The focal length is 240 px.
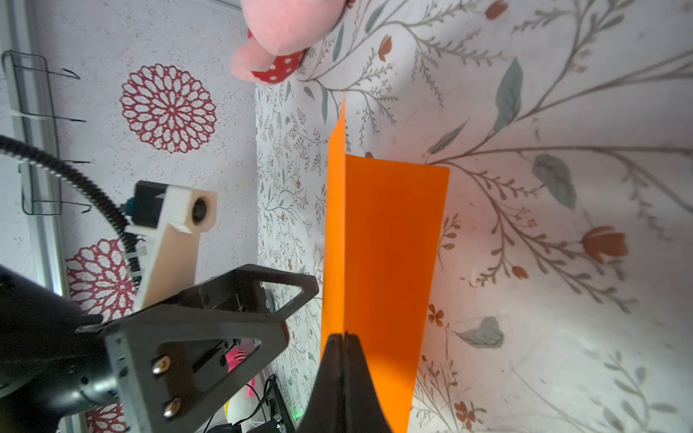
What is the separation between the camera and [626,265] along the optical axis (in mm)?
82

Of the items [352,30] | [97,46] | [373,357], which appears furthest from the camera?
[97,46]

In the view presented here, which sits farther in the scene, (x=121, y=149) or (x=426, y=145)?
(x=121, y=149)

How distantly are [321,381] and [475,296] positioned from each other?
0.314 ft

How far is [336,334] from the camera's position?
9.1cm

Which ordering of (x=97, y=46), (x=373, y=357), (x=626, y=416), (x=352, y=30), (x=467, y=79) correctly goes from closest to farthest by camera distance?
(x=626, y=416) → (x=467, y=79) → (x=373, y=357) → (x=352, y=30) → (x=97, y=46)

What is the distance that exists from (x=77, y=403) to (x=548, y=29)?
0.324 m

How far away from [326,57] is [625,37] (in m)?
0.230

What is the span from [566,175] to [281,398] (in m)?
0.536

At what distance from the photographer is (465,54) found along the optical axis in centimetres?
12.7

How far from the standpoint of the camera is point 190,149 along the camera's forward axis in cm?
55.1

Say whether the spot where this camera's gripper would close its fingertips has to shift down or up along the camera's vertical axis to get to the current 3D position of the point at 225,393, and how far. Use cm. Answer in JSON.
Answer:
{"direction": "down", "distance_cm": 4.0}

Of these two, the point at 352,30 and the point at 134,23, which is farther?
the point at 134,23

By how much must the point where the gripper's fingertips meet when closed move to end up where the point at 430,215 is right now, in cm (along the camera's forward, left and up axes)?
(4.9, -5.2, 4.8)

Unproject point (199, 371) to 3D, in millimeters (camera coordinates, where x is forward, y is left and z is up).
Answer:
(159, 96, -99)

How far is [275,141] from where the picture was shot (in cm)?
42.4

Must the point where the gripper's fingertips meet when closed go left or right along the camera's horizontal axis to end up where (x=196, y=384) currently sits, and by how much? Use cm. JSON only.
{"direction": "left", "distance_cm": 9.4}

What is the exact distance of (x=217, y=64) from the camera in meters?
0.552

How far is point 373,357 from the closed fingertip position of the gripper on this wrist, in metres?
0.065

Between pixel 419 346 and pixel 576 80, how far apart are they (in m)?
0.151

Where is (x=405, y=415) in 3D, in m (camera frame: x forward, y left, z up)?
(0.170, -0.043, -0.135)

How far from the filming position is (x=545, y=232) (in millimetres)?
101

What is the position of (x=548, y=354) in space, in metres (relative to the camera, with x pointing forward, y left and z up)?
(0.102, -0.086, -0.057)

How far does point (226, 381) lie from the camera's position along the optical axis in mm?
129

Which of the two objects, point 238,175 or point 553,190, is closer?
point 553,190

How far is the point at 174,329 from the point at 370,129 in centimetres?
17.6

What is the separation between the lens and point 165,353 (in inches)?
5.02
